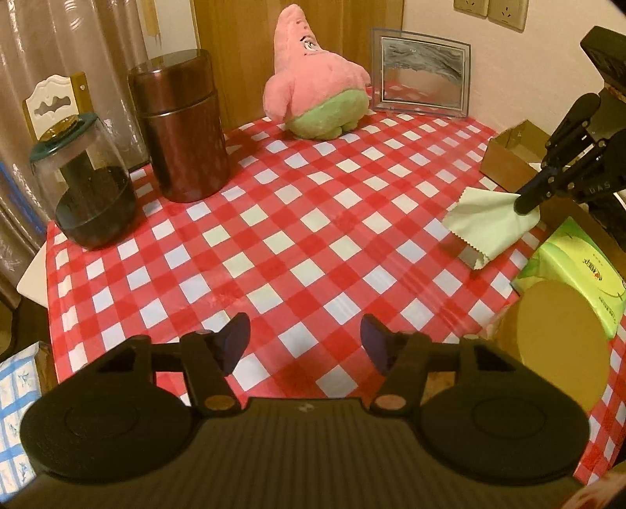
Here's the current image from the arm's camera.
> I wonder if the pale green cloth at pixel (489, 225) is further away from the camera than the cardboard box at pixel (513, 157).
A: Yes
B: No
B
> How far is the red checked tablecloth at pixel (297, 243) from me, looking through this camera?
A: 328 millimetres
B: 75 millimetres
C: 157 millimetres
A
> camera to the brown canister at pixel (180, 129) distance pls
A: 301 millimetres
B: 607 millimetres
A
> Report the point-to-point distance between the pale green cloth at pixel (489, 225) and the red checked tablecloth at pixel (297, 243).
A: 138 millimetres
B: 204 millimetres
B
